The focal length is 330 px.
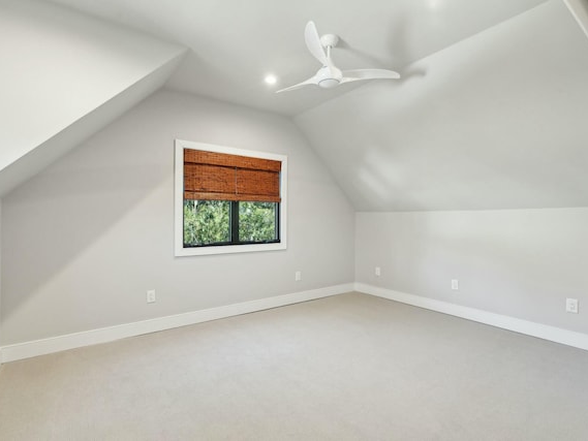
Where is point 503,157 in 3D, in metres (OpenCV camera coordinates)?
(2.01, -0.60, 3.18)

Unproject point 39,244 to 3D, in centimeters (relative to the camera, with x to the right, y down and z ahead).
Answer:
(-219, 21, 288)

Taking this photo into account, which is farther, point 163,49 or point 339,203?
point 339,203

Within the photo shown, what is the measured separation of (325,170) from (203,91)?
81.6 inches

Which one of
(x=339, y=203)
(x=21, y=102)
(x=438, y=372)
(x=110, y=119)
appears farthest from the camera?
(x=339, y=203)

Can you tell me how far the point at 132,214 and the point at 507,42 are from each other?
352 cm

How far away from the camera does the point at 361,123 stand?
12.9ft

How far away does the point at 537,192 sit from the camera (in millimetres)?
3242

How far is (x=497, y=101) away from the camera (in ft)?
9.16

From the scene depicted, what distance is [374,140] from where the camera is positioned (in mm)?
4037

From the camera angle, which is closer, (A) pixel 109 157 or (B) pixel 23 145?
(B) pixel 23 145

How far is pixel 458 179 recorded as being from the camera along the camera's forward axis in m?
3.70

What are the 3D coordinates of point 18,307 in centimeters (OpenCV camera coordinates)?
(-230, 72, 278)

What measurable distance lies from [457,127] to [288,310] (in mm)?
2802

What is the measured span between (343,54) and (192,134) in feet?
6.12

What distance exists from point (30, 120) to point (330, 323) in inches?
123

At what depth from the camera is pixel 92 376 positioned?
2.46 m

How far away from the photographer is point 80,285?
10.0 ft

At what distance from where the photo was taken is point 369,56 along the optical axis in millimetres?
2847

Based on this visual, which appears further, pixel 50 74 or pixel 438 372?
pixel 438 372

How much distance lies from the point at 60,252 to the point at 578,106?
4.38m

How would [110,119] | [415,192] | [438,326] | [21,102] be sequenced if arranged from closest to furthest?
[21,102], [110,119], [438,326], [415,192]

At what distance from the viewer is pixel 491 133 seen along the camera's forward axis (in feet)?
10.0
